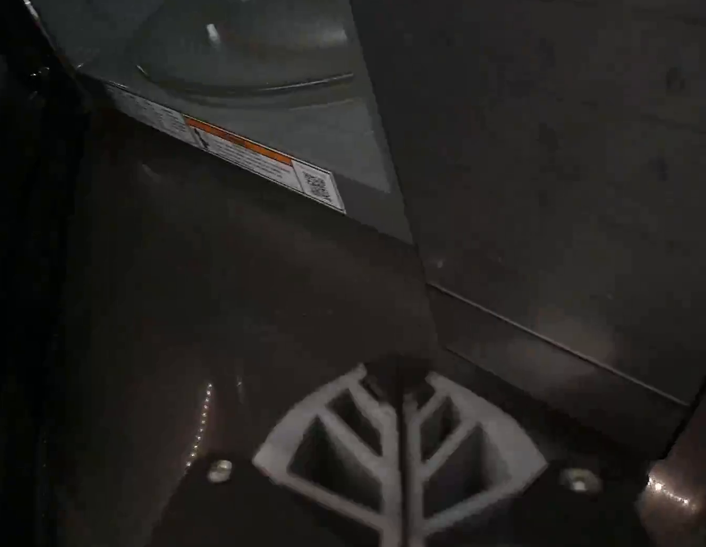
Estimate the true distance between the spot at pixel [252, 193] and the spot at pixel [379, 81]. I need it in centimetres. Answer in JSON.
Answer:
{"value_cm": 21.0}
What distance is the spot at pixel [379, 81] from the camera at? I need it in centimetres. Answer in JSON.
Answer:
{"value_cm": 11.0}
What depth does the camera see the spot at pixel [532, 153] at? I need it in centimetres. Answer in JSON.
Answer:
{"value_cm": 9.5}
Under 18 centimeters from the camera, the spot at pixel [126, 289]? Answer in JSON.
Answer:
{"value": false}
